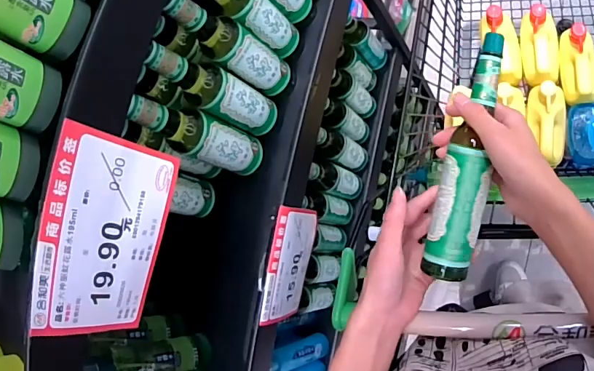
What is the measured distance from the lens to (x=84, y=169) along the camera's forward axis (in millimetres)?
270

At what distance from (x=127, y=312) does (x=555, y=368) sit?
0.35 metres

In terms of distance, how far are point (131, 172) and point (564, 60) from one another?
73.4cm

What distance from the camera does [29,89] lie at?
0.25 meters

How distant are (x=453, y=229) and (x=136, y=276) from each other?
278 millimetres

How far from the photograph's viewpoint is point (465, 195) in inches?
15.27

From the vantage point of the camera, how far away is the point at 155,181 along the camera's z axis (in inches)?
12.67

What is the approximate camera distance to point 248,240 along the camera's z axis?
1.769 ft

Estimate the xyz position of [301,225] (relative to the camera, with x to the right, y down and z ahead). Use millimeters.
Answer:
(5, 49, 545)

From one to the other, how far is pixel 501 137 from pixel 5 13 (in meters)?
0.39

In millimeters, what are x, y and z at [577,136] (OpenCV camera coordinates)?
(470, -74, 647)

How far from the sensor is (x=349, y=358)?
40.2cm

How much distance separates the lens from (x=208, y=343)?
0.56 metres

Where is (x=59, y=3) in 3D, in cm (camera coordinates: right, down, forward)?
(-16.6, -11.3, 25.4)

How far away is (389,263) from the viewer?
15.61 inches

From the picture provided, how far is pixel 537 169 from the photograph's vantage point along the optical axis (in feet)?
1.07
